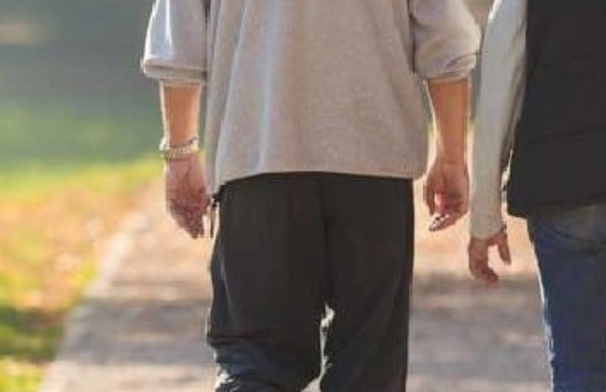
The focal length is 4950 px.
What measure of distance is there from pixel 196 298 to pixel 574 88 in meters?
15.7

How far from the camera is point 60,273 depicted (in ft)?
104

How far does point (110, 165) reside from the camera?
63.1 meters

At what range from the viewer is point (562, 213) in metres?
11.7

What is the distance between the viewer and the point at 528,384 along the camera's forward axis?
2010 centimetres

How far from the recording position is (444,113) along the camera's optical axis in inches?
469

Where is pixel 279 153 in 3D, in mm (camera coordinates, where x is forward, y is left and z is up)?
(11735, 55, 101)

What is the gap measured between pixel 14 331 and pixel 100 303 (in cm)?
159

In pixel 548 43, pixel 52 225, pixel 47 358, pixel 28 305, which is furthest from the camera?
pixel 52 225

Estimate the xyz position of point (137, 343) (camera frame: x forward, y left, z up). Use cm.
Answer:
(2334, 78, -69)

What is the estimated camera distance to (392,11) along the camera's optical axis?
464 inches

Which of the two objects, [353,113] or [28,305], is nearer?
[353,113]

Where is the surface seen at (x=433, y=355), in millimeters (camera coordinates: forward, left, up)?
(22081, -583, -709)

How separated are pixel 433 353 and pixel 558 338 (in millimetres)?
10378

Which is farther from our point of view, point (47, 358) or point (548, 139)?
point (47, 358)

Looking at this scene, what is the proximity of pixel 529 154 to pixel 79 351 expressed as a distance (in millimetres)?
11329

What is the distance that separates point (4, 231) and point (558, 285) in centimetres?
2650

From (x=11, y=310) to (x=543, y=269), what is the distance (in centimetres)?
1548

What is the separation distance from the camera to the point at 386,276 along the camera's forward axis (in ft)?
39.2

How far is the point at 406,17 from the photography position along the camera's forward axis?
11855 millimetres

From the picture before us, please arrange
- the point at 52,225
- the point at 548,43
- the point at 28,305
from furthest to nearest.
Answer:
the point at 52,225 > the point at 28,305 > the point at 548,43

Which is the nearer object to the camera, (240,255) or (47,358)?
(240,255)

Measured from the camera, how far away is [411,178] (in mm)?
11866
